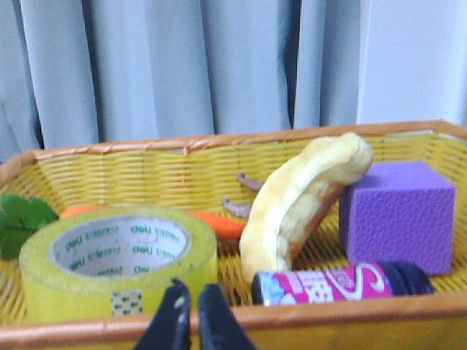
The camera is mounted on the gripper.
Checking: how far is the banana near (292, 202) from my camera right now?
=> Approximately 31.4 cm.
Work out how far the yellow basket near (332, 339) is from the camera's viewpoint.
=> Approximately 18.2 cm.
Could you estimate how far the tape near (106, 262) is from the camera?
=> Approximately 31.3 cm.
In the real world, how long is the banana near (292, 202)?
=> Approximately 11.4 cm.
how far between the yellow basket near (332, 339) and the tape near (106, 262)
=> Approximately 17.2 cm.
